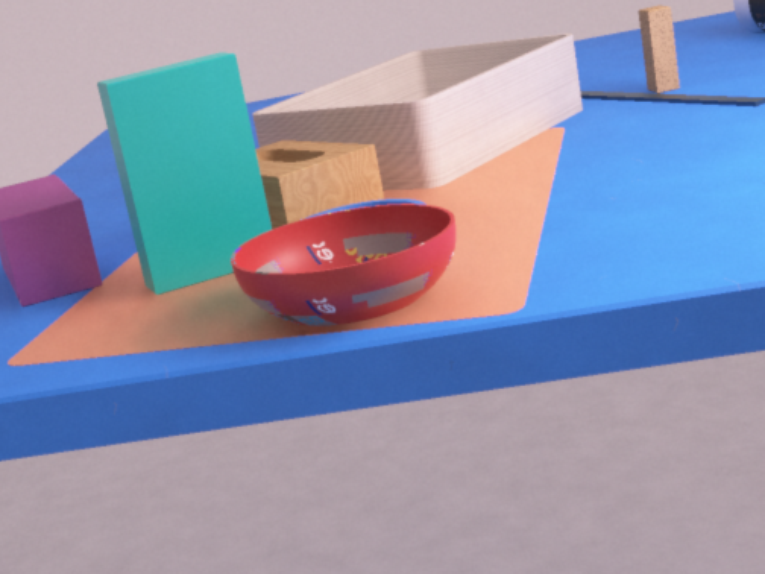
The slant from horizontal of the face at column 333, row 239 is 69°.
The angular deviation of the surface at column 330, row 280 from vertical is 5°.
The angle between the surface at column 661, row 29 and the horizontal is 90°.
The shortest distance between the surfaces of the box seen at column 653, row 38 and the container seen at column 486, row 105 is 54 millimeters.
